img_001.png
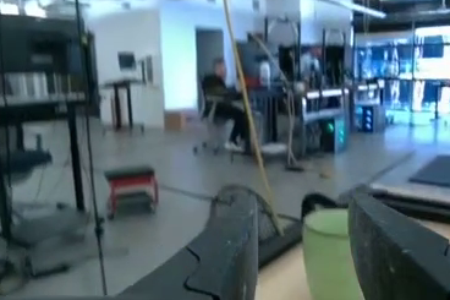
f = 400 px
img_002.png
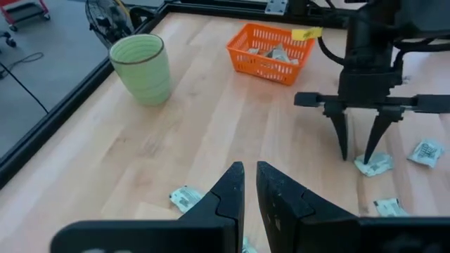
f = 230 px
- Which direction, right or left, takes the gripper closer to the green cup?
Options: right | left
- left
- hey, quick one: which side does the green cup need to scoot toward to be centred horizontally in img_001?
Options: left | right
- left
